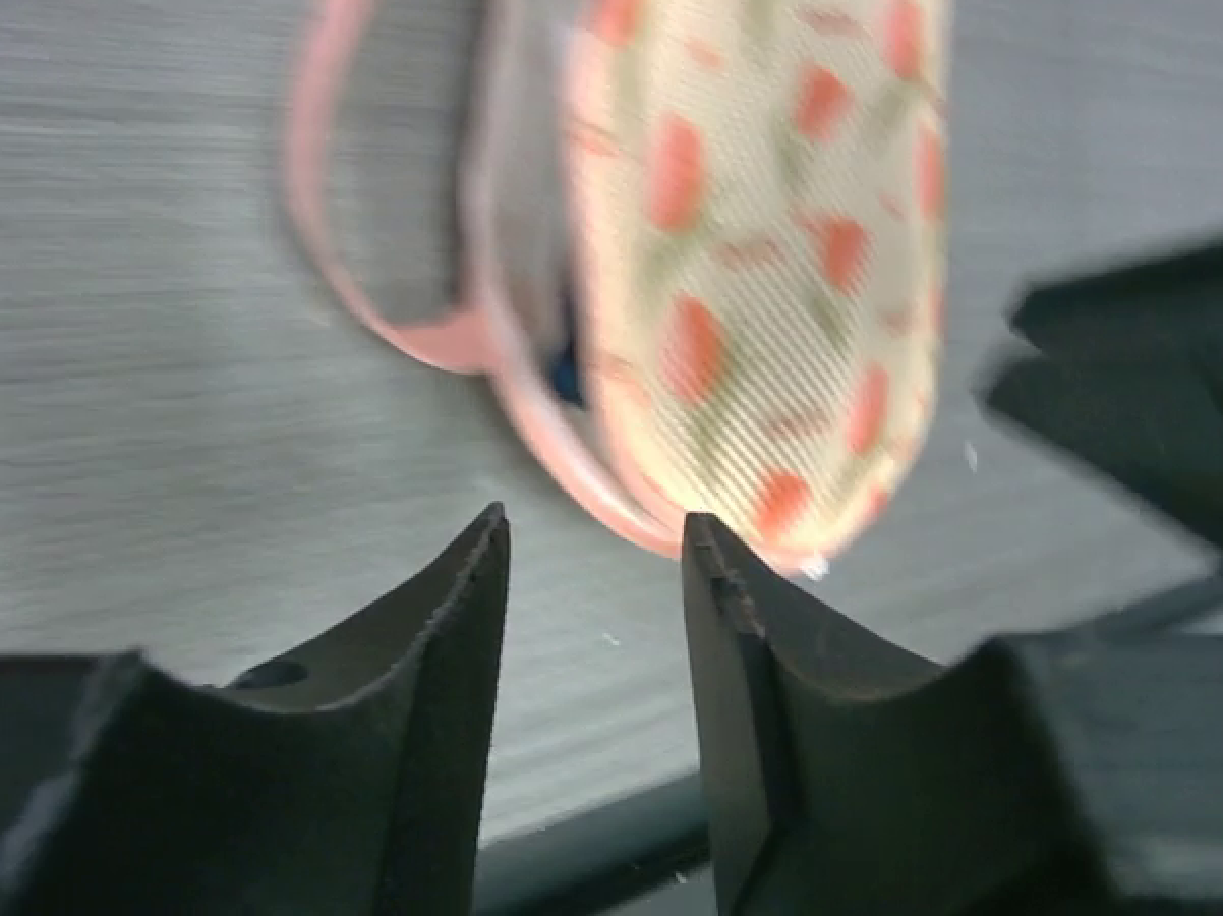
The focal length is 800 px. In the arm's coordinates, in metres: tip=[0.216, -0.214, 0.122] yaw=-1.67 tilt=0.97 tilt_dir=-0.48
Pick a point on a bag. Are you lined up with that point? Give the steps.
Bag: at (737, 121)
Where the gripper would land if lowered vertically: (436, 489)
Gap right in the image: about 0.067 m
Gap up in the image: about 0.105 m
Image right, in the arm's axes = (cos(yaw), sin(yaw)) = (cos(-1.67), sin(-1.67)) = (-0.099, -0.995)
Image up, in the arm's axes = (-sin(yaw), cos(yaw)) = (0.995, -0.099)
Move = gap right * image right + gap up * image up = 0.067 * (-0.099, -0.995) + 0.105 * (0.995, -0.099) = (0.098, -0.077) m
Target = tip + move = (0.216, -0.214) + (0.098, -0.077) = (0.314, -0.291) m
Distance to move = sqrt(0.098^2 + (-0.077)^2) = 0.125 m
Lined up (within 0.02 m)? 0.125 >= 0.02, so no
